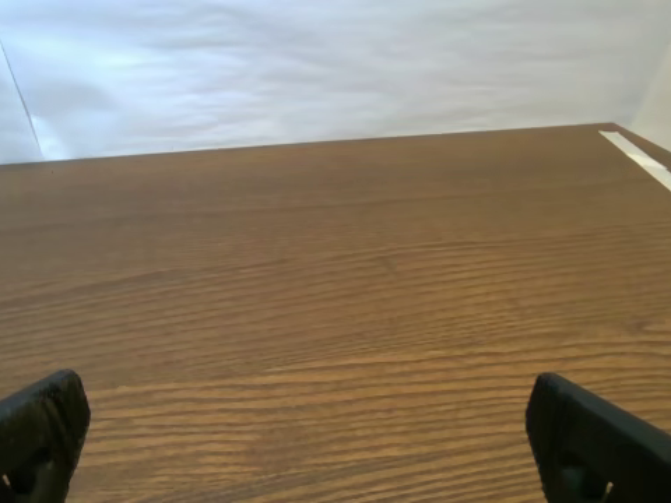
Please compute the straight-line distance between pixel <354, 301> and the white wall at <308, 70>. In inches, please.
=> Just about 13.3 inches.
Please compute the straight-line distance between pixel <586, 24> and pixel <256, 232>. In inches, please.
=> Just about 20.2 inches.
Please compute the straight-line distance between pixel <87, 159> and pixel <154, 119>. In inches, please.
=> Just about 4.1 inches.
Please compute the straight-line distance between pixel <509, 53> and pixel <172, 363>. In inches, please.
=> Just about 22.3 inches.
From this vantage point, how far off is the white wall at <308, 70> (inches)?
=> It's 22.4 inches away.
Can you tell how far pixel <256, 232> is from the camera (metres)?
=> It's 0.442 metres away.
